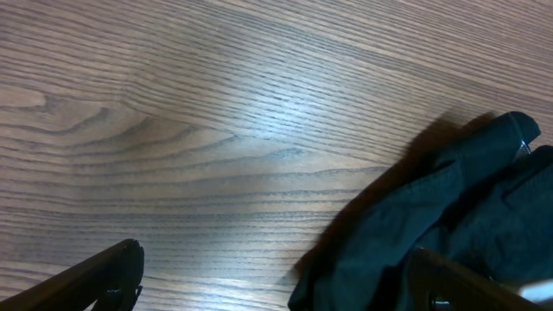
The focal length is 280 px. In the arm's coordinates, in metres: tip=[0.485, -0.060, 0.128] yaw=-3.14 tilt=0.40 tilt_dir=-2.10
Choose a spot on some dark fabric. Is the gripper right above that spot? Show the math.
Dark fabric: pixel (492, 210)
Spot straight below the gripper: (241, 179)
Gap right in the picture: about 0.195 m
Gap up in the picture: about -0.022 m
Picture right, in the arm's axes = (cos(yaw), sin(yaw)) = (cos(-3.14), sin(-3.14)) = (-1.000, -0.002)
Picture up, in the arm's axes = (-sin(yaw), cos(yaw)) = (0.002, -1.000)
Move = gap right * picture right + gap up * picture up = 0.195 * (-1.000, -0.002) + (-0.022) * (0.002, -1.000) = (-0.195, 0.022) m
New position = tip + move = (0.485, -0.060) + (-0.195, 0.022) = (0.290, -0.038) m
Length of the move = sqrt((-0.195)^2 + 0.022^2) = 0.196 m
Lined up (within 0.02 m)? 0.196 >= 0.02, so no
